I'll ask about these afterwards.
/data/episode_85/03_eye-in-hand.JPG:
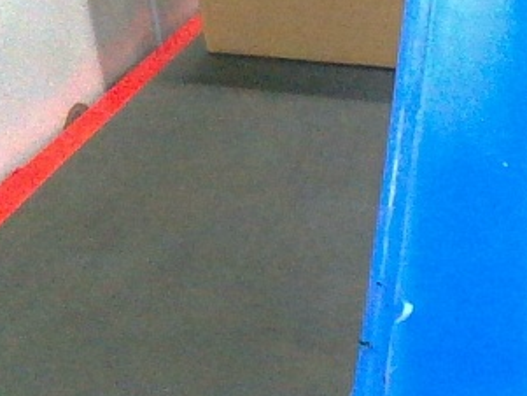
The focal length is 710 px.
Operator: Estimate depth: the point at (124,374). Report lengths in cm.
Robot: 55.7
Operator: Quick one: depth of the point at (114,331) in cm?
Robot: 60.4
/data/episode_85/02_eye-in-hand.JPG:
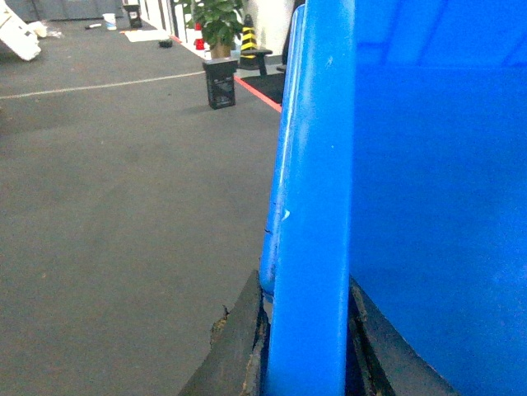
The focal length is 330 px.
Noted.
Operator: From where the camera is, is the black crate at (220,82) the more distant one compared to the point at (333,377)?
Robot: Yes.
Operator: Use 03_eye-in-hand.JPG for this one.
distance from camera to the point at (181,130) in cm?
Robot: 95.6
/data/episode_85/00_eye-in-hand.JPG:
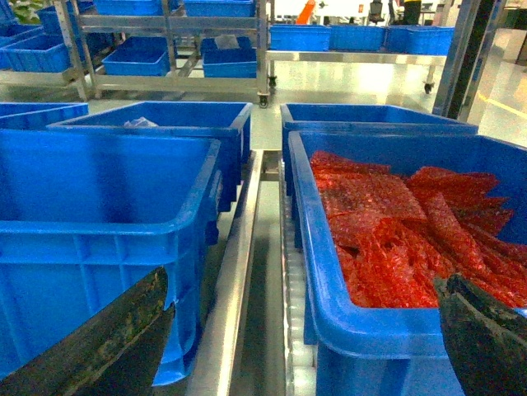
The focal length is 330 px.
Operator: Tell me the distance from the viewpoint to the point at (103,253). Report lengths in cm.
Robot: 24.5
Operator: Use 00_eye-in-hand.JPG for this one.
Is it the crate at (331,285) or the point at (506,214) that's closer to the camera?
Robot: crate at (331,285)
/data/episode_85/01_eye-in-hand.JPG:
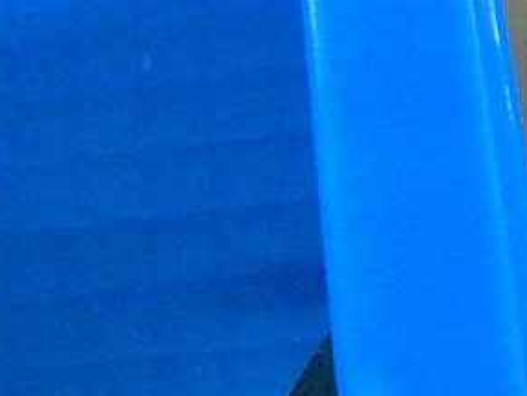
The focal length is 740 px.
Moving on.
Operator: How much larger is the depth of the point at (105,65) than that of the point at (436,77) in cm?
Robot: 18.0
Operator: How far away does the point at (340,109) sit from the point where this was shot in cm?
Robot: 6.8
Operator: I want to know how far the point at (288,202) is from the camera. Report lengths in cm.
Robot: 24.2
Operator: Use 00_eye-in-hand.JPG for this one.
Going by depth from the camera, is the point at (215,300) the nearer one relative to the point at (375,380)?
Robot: No.
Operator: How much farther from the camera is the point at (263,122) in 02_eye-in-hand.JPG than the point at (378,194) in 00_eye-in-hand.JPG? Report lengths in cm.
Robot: 47.6
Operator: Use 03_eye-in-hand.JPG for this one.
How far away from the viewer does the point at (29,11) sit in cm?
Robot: 92.5
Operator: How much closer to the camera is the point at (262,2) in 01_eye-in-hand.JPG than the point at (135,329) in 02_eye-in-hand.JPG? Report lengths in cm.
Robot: 16.7
